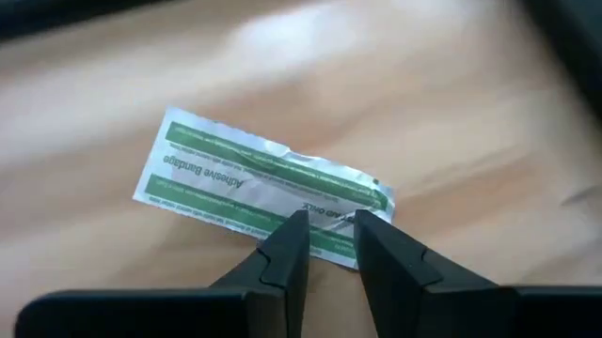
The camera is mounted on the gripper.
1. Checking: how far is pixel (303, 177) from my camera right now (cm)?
Close to 12.4 centimeters.
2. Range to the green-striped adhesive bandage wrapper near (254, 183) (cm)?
That's 12.4 centimeters.
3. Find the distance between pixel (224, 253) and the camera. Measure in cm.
Estimated at 11.9 centimeters.
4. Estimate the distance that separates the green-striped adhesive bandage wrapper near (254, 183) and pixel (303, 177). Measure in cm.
2.0 centimeters
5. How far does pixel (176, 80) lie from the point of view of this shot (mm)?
143 millimeters, roughly.
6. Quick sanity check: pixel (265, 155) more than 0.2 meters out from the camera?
No
